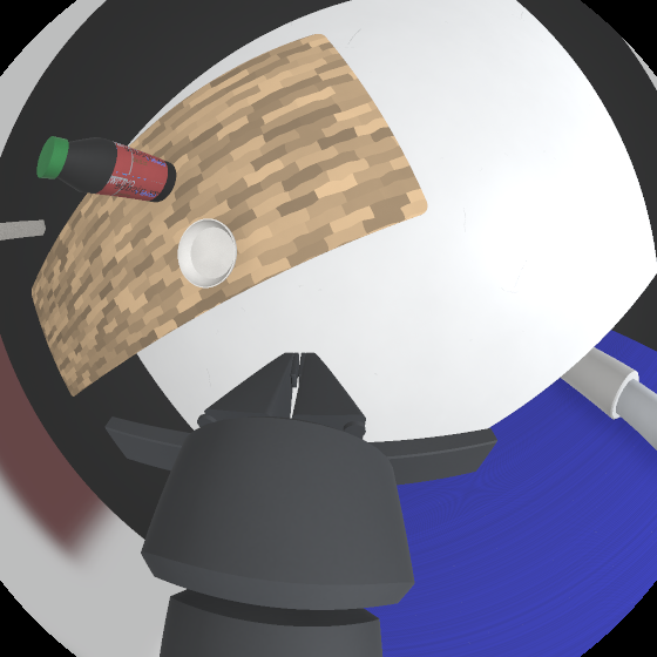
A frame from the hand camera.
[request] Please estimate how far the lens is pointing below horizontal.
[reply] roughly 73 degrees
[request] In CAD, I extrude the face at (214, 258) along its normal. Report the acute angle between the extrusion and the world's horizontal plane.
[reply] roughly 90 degrees
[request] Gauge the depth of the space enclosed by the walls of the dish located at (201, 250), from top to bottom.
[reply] roughly 0.013 m
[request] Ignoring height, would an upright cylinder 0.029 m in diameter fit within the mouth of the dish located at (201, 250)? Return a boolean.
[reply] true
